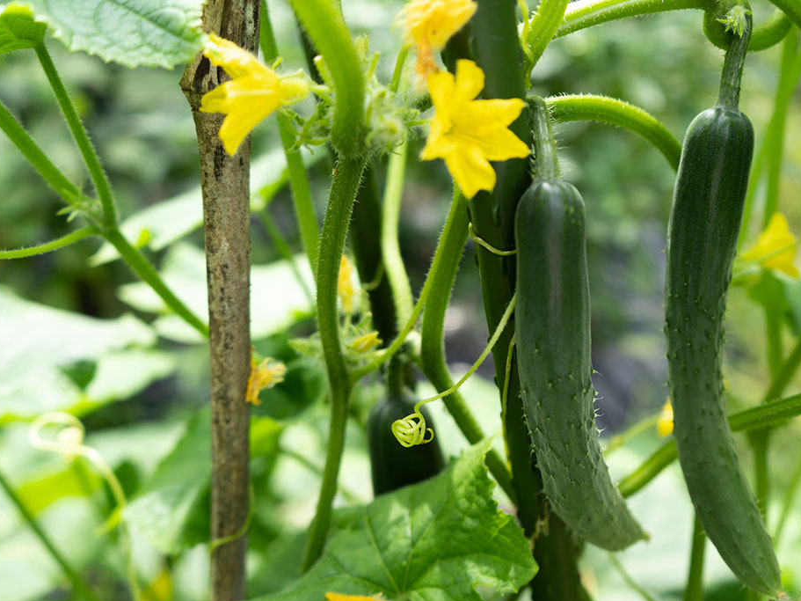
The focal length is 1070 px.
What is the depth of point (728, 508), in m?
0.432
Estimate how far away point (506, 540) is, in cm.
45.9
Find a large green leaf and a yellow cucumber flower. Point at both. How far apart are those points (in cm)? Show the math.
Large green leaf: at (389, 564), depth ≈ 48.2 cm
Yellow cucumber flower: at (470, 128), depth ≈ 37.1 cm
Gap in the image plane ≈ 17.8 cm
Depth gap = 48.2 − 37.1 = 11.1 cm
Total distance = √(gap in the image plane² + depth gap²) = √(17.8² + 11.1²) = 21.0 cm
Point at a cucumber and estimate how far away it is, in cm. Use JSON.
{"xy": [703, 326], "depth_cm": 42.4}
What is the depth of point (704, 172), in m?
0.410
